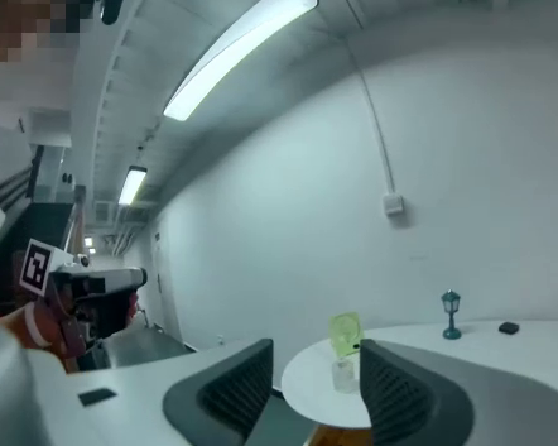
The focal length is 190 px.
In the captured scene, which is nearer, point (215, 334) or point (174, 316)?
point (215, 334)

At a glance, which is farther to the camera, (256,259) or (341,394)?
(256,259)

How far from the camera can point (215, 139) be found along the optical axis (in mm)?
1947

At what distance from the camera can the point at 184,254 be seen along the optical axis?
7.309 ft

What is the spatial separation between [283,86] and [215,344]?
2477 millimetres

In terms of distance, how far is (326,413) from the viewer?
33.1cm

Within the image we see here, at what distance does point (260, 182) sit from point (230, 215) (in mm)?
425

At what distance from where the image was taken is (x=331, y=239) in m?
1.02

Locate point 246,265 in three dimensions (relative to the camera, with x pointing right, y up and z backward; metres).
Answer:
(-0.256, -0.331, -1.467)

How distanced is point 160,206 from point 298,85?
2.76m

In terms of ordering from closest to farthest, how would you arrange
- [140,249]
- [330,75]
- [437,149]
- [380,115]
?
[437,149]
[380,115]
[330,75]
[140,249]

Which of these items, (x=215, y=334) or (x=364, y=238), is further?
(x=215, y=334)

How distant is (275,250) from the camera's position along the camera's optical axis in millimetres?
1280

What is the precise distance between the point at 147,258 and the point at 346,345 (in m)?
4.11

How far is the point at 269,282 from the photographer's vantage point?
4.259 ft

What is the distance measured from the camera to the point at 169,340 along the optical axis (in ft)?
8.64

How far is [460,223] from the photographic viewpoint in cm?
60.0

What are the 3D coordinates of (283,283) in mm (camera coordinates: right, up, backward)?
(23, -400, -1216)

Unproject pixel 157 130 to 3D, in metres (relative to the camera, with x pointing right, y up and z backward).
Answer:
(-1.300, 0.985, -1.829)

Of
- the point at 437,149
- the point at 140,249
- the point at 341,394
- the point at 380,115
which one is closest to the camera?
the point at 341,394

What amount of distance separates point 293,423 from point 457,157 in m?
1.95

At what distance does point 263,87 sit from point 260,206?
1068mm

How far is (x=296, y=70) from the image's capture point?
4.266ft
